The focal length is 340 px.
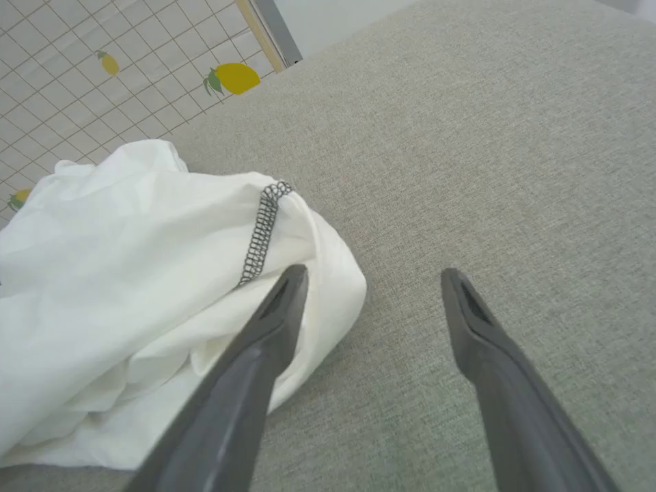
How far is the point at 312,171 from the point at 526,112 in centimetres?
13.9

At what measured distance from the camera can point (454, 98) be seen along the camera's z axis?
22.3 centimetres

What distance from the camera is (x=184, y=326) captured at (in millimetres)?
154

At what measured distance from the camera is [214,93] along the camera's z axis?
0.81 metres

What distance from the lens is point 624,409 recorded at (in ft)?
0.35

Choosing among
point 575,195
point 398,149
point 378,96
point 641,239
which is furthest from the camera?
point 378,96

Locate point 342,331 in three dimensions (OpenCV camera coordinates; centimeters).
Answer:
(0.6, 3.5, 13.9)

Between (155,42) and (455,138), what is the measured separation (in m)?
0.75

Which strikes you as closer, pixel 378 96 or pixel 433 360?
pixel 433 360

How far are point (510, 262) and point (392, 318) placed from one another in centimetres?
6.0

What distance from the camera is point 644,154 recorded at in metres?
0.15

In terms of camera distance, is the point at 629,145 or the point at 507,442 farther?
the point at 629,145

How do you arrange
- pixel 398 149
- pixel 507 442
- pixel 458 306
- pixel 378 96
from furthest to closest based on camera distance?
pixel 378 96, pixel 398 149, pixel 458 306, pixel 507 442

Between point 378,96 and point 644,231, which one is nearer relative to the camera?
point 644,231

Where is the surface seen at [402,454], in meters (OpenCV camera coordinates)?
(0.028, 0.077, 0.122)

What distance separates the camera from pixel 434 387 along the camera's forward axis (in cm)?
13.2

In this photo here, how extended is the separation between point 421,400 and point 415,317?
3.4 cm

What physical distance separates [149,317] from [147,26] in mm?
760

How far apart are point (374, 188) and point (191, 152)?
19.8 cm

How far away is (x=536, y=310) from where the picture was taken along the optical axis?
0.439 ft

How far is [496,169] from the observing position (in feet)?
0.58

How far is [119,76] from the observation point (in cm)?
74.0

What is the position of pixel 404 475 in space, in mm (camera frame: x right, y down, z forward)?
(27, 82, 118)
